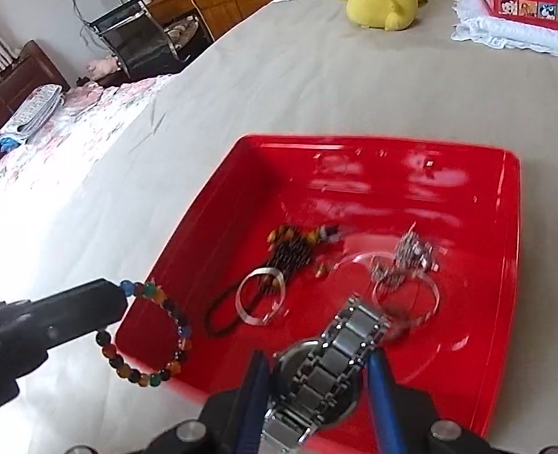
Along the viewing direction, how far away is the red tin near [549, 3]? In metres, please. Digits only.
0.413
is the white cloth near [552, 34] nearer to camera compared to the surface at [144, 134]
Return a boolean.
True
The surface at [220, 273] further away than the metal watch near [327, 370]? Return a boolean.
True
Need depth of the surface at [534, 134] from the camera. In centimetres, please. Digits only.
33.2
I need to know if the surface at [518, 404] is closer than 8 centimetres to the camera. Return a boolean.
False
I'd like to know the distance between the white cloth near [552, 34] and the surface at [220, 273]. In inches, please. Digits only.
23.0
